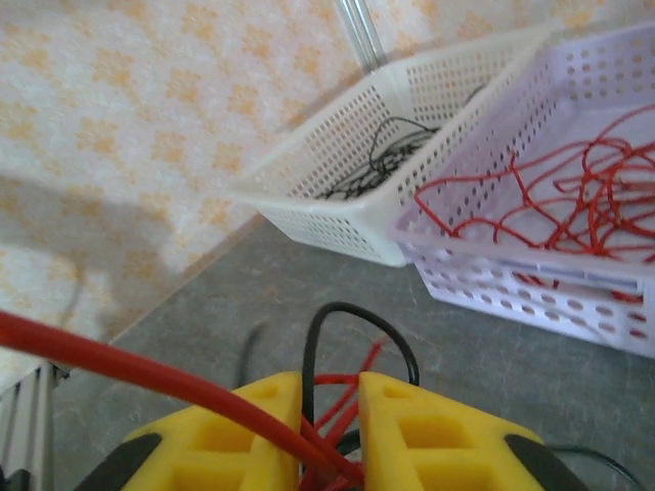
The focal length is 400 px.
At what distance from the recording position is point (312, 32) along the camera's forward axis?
0.687 m

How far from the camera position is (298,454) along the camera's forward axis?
6.7 cm

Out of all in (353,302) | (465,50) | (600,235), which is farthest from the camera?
(465,50)

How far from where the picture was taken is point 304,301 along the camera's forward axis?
0.417 m

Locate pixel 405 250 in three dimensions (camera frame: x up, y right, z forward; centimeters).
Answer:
(-0.6, 5.6, 30.4)

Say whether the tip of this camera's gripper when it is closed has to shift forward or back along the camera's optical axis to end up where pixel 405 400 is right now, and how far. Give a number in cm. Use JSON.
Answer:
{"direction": "back", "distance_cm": 1.8}

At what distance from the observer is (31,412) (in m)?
0.484

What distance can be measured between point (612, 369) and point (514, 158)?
228 mm

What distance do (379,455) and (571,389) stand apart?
0.745 ft

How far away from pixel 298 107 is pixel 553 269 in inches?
22.98

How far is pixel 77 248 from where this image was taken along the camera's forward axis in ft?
1.863

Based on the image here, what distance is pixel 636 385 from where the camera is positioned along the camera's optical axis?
8.71 inches

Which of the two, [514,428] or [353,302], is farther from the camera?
[353,302]

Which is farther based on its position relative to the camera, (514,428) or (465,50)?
(465,50)

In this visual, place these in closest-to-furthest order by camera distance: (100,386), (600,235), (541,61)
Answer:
(600,235), (541,61), (100,386)

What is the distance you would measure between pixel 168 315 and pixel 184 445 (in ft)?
1.662

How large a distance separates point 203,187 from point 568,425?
1.894 feet

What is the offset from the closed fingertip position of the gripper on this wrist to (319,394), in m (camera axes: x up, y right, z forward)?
(-0.085, -0.010, 0.221)

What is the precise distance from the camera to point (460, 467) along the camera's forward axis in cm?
5.8

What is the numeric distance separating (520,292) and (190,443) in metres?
0.238

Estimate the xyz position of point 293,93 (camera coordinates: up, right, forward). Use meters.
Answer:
(0.258, -0.067, 0.693)

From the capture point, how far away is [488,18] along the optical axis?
0.551m

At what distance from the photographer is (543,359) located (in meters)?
0.255

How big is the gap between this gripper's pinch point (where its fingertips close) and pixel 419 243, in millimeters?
191

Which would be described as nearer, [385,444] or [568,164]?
[385,444]

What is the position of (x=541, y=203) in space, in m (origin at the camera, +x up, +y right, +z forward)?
(0.034, 0.185, 0.350)

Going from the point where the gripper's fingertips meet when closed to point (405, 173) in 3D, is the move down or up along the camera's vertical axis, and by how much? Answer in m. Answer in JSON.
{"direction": "up", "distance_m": 0.088}
